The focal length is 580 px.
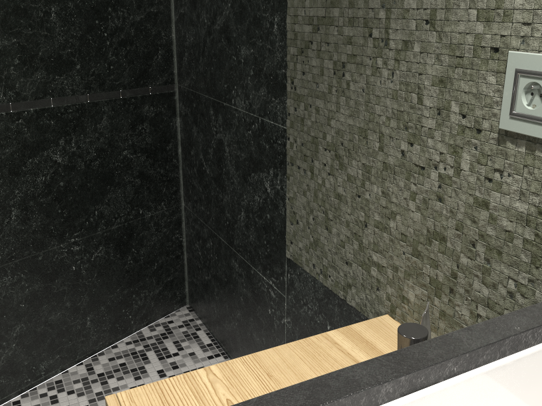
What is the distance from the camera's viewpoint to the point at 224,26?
2015 mm

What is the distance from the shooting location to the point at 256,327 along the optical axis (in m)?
2.14

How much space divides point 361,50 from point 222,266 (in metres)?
1.30

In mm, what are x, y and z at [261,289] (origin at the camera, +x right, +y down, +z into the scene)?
(-31, 302, 2046)

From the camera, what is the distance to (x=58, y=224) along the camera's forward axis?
227 cm

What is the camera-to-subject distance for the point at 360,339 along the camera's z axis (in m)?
1.25

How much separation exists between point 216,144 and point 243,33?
503 millimetres

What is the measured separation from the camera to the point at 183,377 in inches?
45.0

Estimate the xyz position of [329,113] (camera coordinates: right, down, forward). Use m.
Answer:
(0.15, -0.23, 1.47)

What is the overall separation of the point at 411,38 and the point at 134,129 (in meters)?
1.55

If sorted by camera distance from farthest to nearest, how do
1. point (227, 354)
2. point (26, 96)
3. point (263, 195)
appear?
point (227, 354) > point (26, 96) > point (263, 195)

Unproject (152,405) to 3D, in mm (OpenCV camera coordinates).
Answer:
(-210, 362, 1066)

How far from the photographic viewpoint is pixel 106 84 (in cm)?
231

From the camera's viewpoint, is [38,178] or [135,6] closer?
[38,178]

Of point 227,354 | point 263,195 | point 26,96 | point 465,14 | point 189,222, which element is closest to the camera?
point 465,14

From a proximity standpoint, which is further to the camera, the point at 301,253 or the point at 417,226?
the point at 301,253

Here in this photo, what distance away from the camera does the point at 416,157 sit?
1.18 metres

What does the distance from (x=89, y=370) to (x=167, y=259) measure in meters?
0.59

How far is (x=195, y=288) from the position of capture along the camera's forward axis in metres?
2.78

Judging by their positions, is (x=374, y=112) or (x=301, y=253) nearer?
(x=374, y=112)

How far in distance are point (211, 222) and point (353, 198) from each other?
1.10m

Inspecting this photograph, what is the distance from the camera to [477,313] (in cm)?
108

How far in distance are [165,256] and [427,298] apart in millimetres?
1732
